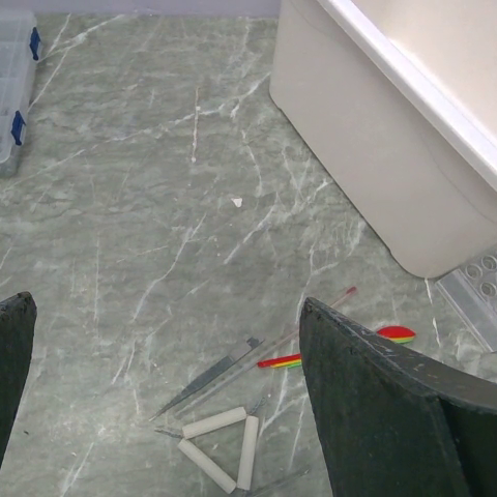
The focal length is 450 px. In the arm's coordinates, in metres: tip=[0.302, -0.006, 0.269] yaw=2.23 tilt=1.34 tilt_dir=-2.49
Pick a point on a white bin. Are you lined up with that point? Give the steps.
White bin: at (452, 128)
Spot straight below the gripper: (173, 405)
Gap right in the picture ≈ 0.173 m
Gap up in the picture ≈ 0.142 m
Picture right, in the arm's axes = (cos(yaw), sin(yaw)) = (cos(2.23), sin(2.23)) = (-0.612, 0.790)
Picture up, in the arm's axes = (-sin(yaw), cos(yaw)) = (-0.790, -0.612)
Move = gap right × picture right + gap up × picture up = 0.173 × (-0.612, 0.790) + 0.142 × (-0.790, -0.612) = (-0.218, 0.050) m
New position = tip + move = (0.302, -0.006) + (-0.218, 0.050) = (0.084, 0.044) m
Distance to move = √((-0.218)² + 0.050²) = 0.224 m
Lined up (within 0.02 m)? 0.224 ≥ 0.02, so no
